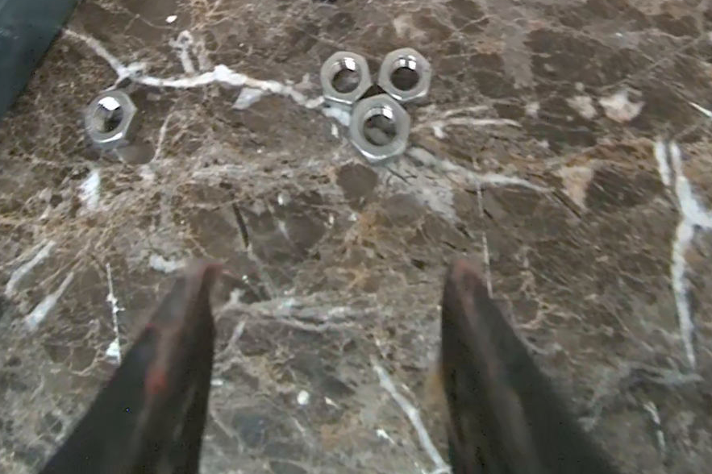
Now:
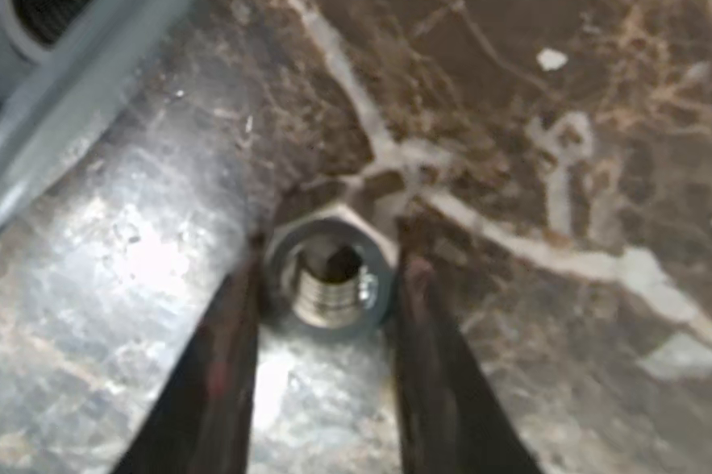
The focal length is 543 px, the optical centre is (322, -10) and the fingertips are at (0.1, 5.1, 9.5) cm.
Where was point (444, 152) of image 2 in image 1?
[143, 63]
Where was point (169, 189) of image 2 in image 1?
[44, 122]
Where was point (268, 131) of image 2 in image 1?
[79, 84]
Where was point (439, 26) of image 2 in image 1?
[132, 24]
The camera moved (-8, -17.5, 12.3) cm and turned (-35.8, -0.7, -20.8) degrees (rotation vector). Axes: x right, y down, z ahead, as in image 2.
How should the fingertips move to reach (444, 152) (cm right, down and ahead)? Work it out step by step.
In image 1: (143, 63)
Lens distortion: small
With the camera's turn undone = (143, 63) rotated by (35.8, 0.7, 20.8) degrees = (174, -377)
Parallax in y = -377 − 152 = -529 px
Pixels from centre = -377 − (-10) = -367 px
Depth = (focal length × move down − pixels from centre × move ahead) / parallax = (543 × (-17.5) − (-367) × 12.3) / (-529) = (-9502.5 − (-4514.1)) / (-529) = -4988.4 / (-529) = 9.4 cm
Right of the camera ≈ 2.1 cm
Down from the camera ≈ 2.6 cm
From the fingertips = (right, down, depth) − fingertips = (2.1, 2.6, 9.4) − (0.1, 5.1, 9.5) = (2.0, -2.5, -0.1) cm
Between the fingers? no
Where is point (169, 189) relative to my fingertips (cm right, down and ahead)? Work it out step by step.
In image 1: (44, 122)
Lens distortion: small
With the camera's turn undone = (44, 122) rotated by (35.8, 0.7, 20.8) degrees = (57, -346)
Parallax in y = -346 − 189 = -535 px
Pixels from centre = -346 − (-10) = -336 px
Depth = (focal length × move down − pixels from centre × move ahead) / parallax = (543 × (-17.5) − (-336) × 12.3) / (-535) = (-9502.5 − (-4132.8)) / (-535) = -5369.7 / (-535) = 10.0 cm
Right of the camera ≈ -2.8 cm
Down from the camera ≈ 3.4 cm
From the fingertips = (right, down, depth) − fingertips = (-2.8, 3.4, 10.0) − (0.1, 5.1, 9.5) = (-2.9, -1.7, 0.5) cm
Between the fingers? maybe
